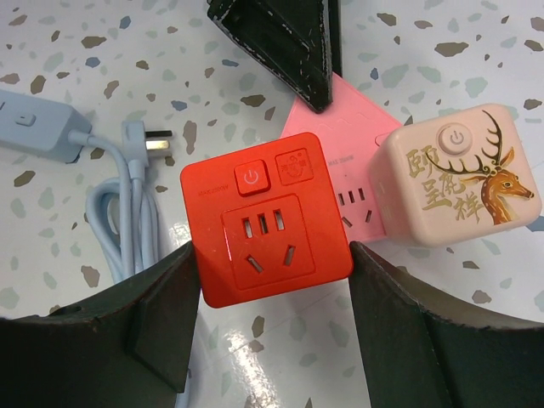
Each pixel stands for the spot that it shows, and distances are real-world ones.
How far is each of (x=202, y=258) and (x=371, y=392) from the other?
2.98 inches

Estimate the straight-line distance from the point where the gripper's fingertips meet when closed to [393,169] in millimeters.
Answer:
64

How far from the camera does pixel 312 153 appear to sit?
0.130 m

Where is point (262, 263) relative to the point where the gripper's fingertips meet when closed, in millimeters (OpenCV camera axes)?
(-5, 3, -23)

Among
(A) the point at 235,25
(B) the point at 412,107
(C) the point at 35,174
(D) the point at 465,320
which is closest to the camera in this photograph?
(D) the point at 465,320

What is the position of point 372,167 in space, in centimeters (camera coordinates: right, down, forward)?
(5.2, -2.3, 18.6)

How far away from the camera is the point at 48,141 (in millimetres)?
262

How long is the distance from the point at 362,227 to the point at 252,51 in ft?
0.402

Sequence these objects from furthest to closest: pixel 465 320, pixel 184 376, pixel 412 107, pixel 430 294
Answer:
pixel 412 107 → pixel 184 376 → pixel 430 294 → pixel 465 320

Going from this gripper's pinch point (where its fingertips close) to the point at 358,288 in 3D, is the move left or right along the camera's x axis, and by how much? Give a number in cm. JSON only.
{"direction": "right", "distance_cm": 3.1}

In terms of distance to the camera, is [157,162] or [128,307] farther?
[157,162]

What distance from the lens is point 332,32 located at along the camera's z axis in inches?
8.75

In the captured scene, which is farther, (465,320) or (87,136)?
(87,136)

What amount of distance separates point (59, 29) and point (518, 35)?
0.421m

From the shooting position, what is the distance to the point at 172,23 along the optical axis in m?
0.316

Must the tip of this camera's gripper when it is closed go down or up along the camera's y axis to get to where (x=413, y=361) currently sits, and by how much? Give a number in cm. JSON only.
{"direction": "down", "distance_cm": 1.7}

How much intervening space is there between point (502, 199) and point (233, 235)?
0.112m

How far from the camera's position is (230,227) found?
12.9 centimetres

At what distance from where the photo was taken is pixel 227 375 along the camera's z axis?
218 mm

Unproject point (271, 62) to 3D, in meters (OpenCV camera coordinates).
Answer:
(-0.004, -0.088, 0.200)

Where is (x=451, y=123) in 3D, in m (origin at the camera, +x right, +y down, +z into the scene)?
(0.076, -0.038, 0.147)

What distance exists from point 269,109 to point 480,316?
235mm

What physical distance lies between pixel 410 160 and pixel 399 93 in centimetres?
13.7

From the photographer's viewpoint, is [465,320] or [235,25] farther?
[235,25]

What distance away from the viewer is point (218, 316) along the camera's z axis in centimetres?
23.0

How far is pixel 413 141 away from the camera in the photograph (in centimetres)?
14.8

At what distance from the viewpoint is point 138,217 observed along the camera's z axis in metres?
0.240
